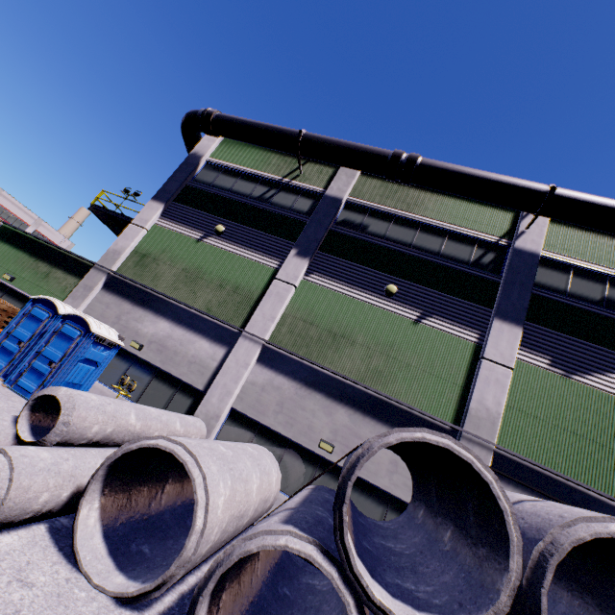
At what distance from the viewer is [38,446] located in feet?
16.4

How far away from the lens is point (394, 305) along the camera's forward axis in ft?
38.0

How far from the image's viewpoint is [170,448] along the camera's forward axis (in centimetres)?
475

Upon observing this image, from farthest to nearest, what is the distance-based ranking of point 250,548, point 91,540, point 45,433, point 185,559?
point 45,433 > point 91,540 > point 185,559 > point 250,548

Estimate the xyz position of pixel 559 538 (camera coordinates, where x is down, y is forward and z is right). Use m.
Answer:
(2.51, 3.33, 2.73)

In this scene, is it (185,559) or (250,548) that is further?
(185,559)

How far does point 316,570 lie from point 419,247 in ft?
37.3

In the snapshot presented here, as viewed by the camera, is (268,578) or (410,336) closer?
(268,578)

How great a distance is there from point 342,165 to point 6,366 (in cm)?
1454

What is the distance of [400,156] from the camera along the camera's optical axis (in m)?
12.3

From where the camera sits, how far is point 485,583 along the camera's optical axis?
3.46m

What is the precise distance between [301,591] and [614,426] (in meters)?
9.95

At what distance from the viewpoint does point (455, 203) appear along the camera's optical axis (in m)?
13.3

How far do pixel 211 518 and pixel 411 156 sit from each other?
518 inches

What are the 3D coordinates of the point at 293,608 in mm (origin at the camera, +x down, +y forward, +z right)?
(5737, 5855, -265)

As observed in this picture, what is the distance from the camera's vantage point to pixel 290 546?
352 cm

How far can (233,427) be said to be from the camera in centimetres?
1051

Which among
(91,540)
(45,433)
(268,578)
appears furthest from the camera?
(268,578)

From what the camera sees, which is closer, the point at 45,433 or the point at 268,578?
the point at 45,433

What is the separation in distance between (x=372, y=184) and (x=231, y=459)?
12749 mm

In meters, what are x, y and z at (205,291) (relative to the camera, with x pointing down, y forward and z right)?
(-0.66, 12.80, -4.26)

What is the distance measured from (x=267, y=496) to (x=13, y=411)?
7.11 metres

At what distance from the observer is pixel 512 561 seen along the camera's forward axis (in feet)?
10.7
